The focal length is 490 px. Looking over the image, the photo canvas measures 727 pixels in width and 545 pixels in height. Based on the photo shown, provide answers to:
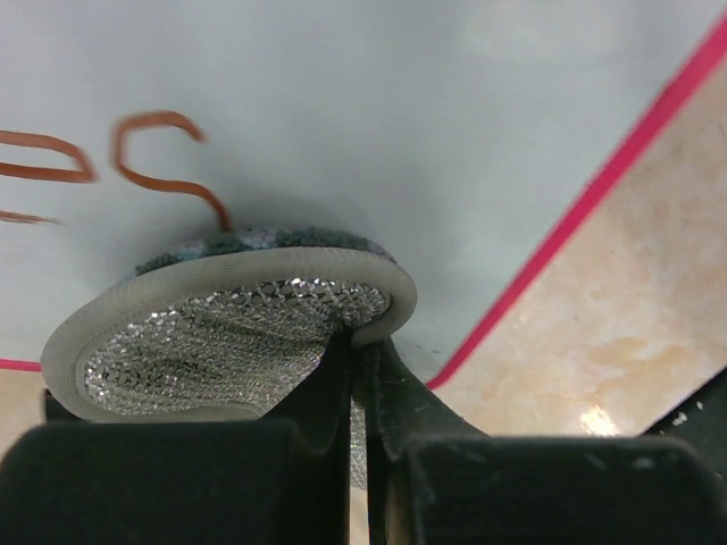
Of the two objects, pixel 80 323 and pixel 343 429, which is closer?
pixel 343 429

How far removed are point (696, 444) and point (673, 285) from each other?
0.269 feet

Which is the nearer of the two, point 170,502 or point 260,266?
point 170,502

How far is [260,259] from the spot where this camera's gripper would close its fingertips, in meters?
0.052

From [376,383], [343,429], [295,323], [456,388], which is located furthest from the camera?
[456,388]

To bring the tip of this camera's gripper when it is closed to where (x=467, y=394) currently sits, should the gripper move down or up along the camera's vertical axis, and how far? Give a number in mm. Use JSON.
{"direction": "down", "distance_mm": 36}

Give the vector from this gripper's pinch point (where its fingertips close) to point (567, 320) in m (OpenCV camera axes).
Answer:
(0.095, 0.003, 0.078)

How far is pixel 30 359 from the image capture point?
0.625ft

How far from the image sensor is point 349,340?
0.129 metres

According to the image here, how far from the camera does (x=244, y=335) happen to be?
124mm

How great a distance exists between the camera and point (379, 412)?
3.33 inches

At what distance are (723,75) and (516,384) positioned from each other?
173mm

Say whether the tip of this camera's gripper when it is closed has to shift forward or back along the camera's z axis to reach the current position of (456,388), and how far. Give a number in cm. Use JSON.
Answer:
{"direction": "forward", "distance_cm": 7.3}

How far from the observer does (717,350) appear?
0.240 metres

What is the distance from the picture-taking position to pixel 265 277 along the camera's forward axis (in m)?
0.109

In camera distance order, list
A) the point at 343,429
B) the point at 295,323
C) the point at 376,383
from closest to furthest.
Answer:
the point at 343,429 < the point at 376,383 < the point at 295,323

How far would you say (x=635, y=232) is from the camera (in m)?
0.227

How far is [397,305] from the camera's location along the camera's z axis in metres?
0.125

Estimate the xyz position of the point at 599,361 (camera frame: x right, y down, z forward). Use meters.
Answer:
(0.111, 0.042, 0.231)

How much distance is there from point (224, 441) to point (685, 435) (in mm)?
276

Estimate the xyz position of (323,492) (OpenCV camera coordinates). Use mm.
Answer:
(-4, 22, 48)

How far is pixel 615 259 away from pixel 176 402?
0.196 metres

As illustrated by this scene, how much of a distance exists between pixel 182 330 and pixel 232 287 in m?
0.020

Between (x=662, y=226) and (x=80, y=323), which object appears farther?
(x=662, y=226)

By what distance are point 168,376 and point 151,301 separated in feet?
0.113

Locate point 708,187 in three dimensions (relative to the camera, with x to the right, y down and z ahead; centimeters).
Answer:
(16.3, -4.0, 23.0)

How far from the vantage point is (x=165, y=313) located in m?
0.111
